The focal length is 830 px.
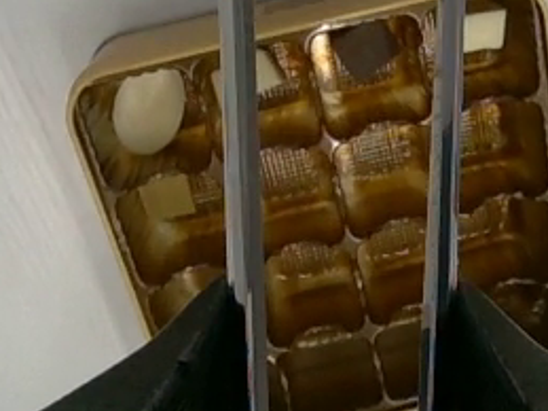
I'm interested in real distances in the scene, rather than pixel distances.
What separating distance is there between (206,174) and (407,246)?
0.304 ft

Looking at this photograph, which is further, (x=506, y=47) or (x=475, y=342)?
(x=506, y=47)

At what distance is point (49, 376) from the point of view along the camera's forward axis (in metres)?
0.419

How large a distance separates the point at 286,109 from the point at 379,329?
0.105 metres

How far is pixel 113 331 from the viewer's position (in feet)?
1.344

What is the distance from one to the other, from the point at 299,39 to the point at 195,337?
203mm

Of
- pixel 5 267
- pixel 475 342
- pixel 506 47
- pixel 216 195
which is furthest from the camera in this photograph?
pixel 5 267

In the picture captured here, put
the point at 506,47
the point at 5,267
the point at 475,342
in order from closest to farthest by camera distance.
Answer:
the point at 475,342 < the point at 506,47 < the point at 5,267

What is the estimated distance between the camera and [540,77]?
308 millimetres

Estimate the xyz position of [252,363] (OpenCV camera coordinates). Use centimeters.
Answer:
(-0.3, 2.6, 13.8)

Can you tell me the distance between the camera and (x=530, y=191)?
1.096 feet

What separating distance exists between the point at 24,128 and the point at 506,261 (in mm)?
219

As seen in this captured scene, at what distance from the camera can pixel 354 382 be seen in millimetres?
373

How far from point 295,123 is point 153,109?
0.056 meters

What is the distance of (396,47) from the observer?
330 millimetres

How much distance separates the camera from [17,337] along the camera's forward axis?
0.410m

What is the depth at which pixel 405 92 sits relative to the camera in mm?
340

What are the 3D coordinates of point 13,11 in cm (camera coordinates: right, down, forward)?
(-10.4, -7.8, 34.6)

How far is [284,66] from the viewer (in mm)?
326

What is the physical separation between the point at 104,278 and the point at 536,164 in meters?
0.203

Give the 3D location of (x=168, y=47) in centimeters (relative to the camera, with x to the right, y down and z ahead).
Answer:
(-3.8, -5.8, 31.0)

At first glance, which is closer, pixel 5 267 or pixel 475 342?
pixel 475 342
